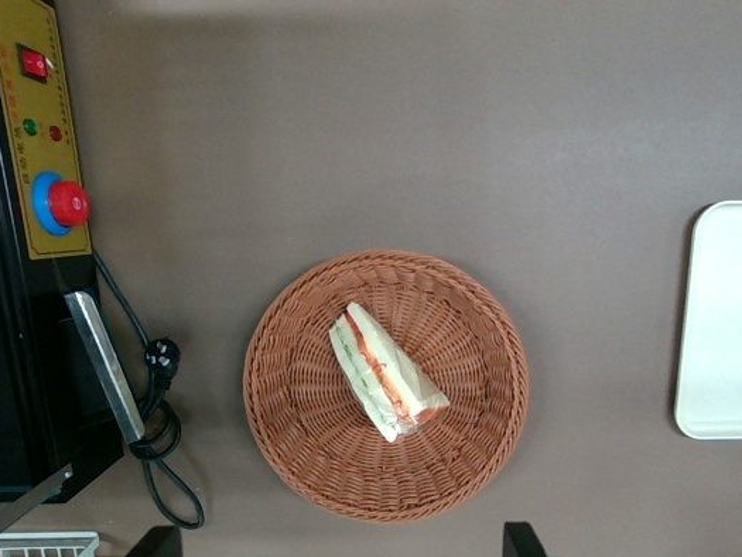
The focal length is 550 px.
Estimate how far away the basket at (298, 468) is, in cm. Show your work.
Physical span ≈ 29.2 cm
Opposite edges: (243, 386), (527, 386)
Apparent span = 527 − 243 = 284 px
Distance from the camera = focal length × physical span / apparent span = 550 × 29.2 / 284 = 56.5 cm
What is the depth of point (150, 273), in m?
0.59
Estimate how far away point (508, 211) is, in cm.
58.1
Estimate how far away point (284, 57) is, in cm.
54.5
